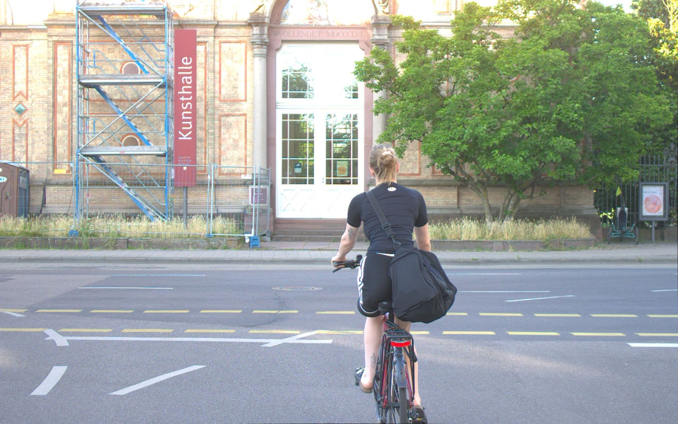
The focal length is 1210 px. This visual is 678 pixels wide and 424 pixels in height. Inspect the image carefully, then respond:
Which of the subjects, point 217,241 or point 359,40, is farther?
point 359,40

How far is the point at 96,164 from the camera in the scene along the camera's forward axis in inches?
1424

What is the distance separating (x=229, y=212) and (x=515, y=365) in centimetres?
2562

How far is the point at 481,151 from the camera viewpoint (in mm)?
31660

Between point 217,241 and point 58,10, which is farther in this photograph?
point 58,10

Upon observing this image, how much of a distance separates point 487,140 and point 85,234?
1076 centimetres

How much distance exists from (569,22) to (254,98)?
31.5 feet

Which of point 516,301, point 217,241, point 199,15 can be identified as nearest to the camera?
point 516,301

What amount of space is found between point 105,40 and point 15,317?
2242 centimetres

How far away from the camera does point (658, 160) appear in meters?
40.0

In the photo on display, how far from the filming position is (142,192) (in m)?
35.6

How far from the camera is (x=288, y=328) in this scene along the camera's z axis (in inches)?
543

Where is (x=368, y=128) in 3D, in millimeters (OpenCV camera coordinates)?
(957, -2352, 36385)

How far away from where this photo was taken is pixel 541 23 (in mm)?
33922

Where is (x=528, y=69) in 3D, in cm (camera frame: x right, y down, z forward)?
(483, -347, 3052)

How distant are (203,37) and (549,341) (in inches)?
854

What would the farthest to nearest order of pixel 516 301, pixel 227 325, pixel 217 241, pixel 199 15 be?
pixel 199 15 → pixel 217 241 → pixel 516 301 → pixel 227 325

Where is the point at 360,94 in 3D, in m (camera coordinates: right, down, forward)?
(0.72, -3.39, 36.33)

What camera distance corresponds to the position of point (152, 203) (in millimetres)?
35248

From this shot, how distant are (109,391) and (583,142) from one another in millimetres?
22536

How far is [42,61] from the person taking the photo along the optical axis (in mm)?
36979

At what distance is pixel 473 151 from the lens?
102ft

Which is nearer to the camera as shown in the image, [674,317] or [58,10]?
[674,317]
